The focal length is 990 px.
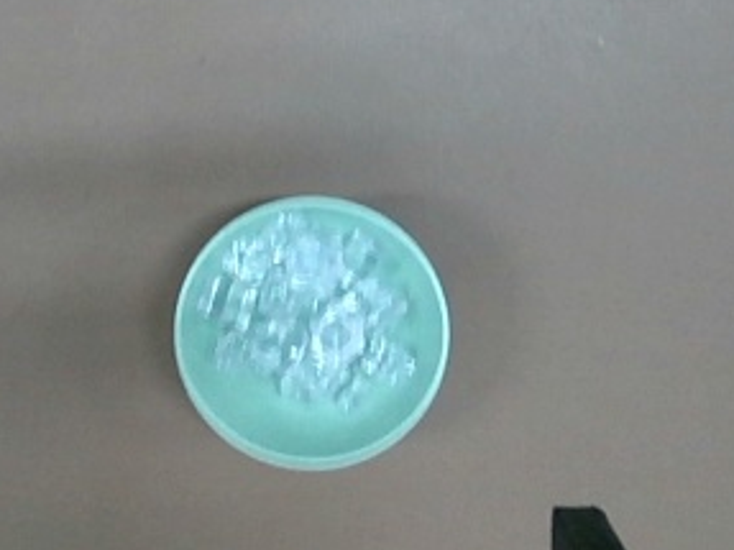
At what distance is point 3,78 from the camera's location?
0.507 m

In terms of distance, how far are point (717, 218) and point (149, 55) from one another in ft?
1.032

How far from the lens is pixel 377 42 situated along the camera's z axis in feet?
1.675

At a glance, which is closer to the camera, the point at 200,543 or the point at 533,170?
the point at 533,170

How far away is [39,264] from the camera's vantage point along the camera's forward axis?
530mm

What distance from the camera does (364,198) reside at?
0.529 m

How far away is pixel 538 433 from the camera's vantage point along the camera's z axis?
56.0cm

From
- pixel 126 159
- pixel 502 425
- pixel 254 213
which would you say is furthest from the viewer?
pixel 502 425

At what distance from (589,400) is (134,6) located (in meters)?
0.324

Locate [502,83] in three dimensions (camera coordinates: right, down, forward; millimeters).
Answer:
(71, -101, 518)

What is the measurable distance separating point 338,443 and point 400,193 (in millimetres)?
134

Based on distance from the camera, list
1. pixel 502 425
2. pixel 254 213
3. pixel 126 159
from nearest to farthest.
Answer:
1. pixel 254 213
2. pixel 126 159
3. pixel 502 425

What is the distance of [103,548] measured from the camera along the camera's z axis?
56.6 cm

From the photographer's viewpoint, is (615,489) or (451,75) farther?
(615,489)

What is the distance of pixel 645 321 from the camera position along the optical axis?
0.548m

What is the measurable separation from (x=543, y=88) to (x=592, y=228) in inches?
3.15

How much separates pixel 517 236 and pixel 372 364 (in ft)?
0.339

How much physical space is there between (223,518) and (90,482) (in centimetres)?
7.6

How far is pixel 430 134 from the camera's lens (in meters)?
0.522

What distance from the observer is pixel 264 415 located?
529 mm

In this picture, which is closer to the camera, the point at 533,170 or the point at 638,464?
the point at 533,170

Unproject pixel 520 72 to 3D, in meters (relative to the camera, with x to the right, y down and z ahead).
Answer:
(0.080, -0.107, 0.517)

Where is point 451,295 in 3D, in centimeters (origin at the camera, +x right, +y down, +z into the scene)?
(4.5, 1.0, 54.2)
